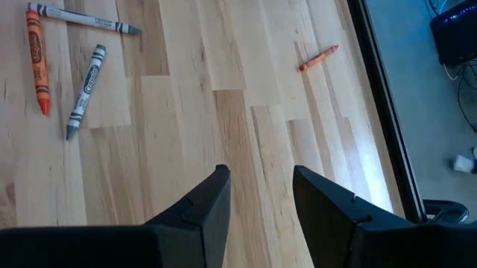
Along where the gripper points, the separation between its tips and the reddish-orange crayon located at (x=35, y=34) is 13 centimeters.
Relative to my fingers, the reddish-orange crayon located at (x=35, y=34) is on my left.
